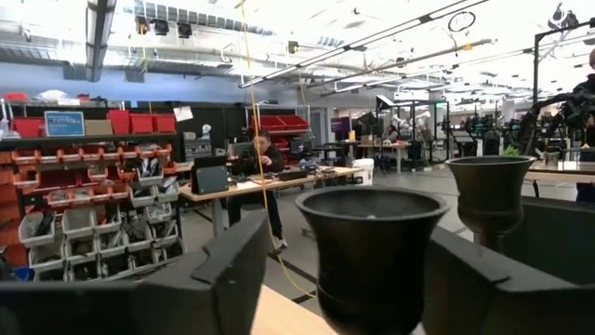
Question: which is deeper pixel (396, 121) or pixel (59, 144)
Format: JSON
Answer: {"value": "pixel (396, 121)"}

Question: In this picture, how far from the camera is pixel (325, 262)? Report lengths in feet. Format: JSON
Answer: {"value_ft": 0.3}

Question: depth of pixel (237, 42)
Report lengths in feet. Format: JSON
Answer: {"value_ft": 15.4}

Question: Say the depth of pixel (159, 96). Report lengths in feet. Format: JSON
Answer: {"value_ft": 16.0}

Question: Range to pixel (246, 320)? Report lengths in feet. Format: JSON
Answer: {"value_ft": 0.3}

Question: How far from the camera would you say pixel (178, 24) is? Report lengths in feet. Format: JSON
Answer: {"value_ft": 13.6}

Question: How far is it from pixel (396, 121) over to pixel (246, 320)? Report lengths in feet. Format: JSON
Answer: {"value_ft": 18.5}

